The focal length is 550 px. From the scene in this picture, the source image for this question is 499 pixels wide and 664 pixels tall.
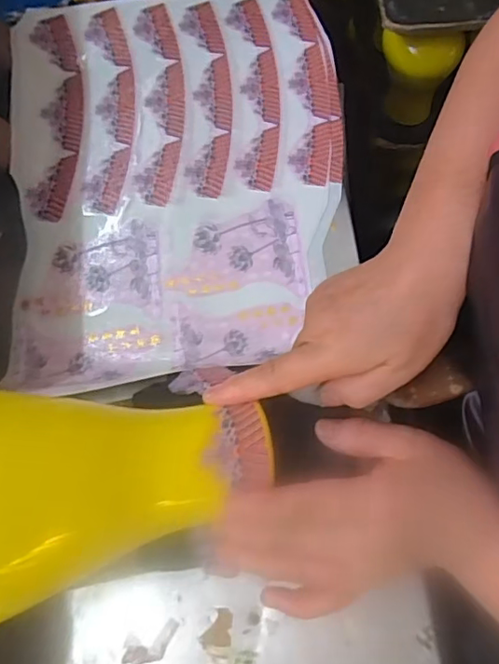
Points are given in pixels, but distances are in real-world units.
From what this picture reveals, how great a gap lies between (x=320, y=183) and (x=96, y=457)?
0.915 ft

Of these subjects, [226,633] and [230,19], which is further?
[230,19]

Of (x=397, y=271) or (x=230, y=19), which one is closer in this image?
(x=397, y=271)

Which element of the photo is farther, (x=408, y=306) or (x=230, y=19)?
(x=230, y=19)

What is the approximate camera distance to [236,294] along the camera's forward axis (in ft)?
1.474

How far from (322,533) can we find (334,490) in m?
0.026

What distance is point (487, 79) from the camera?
0.350m

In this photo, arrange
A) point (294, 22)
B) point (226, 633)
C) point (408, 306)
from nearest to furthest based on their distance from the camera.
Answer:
1. point (408, 306)
2. point (226, 633)
3. point (294, 22)

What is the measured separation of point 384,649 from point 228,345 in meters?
0.236

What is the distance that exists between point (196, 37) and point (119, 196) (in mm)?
174

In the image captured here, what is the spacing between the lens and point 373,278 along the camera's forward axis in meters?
0.320

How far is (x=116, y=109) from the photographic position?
1.665 ft

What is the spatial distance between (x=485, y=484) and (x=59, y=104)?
47.1 cm

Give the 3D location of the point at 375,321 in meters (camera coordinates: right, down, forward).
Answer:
(0.072, -0.007, 0.301)

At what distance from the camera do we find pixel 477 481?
0.312 m

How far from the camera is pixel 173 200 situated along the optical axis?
0.476 metres

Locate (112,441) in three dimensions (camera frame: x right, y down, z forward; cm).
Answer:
(-6.5, 5.4, 30.6)

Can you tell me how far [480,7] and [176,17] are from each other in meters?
0.334

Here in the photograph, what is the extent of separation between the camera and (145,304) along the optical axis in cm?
46.0

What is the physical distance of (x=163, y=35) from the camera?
0.518 m

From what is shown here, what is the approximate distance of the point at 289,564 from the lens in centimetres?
33.1

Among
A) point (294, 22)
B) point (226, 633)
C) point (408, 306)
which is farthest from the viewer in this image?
point (294, 22)

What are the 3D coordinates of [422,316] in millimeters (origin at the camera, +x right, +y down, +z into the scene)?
(97, -10, 294)
